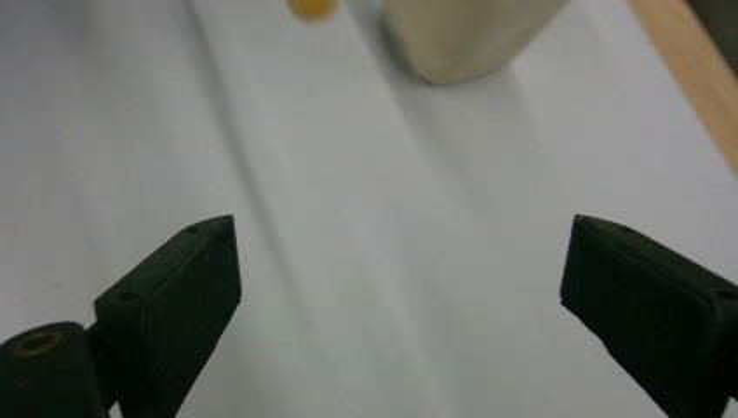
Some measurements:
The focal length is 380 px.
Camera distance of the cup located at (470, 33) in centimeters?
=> Depth: 19.5 cm.
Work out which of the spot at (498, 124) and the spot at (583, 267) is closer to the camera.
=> The spot at (583, 267) is closest.
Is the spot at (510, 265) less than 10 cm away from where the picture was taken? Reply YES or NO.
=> NO
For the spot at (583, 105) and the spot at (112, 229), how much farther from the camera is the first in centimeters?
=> Around 7.8 cm, I think.
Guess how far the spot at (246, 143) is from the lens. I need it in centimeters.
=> About 21.6 cm.
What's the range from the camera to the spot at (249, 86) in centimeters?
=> It's roughly 22.5 cm from the lens.
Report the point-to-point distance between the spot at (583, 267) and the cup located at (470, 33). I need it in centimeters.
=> approx 14.8 cm
